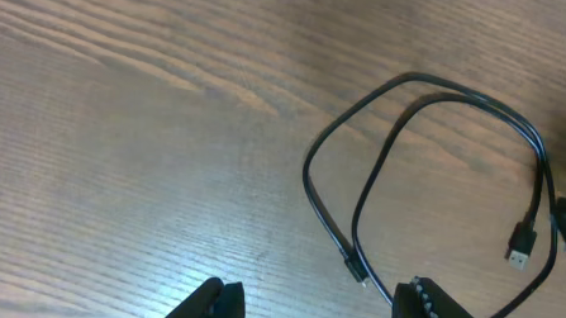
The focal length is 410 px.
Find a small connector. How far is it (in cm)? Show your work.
Position in the image: (524, 236)
Endpoints: (512, 266), (528, 224)
Apparent size = √((528 − 512)² + (266 − 224)²) = 45 px
Physical size ≈ 3.7 cm
Distance = focal length × physical size ÷ apparent size = 410 × 3.7 ÷ 45 = 33.7 cm
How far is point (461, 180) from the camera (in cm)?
33.9
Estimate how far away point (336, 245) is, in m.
0.328
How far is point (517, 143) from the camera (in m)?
0.344
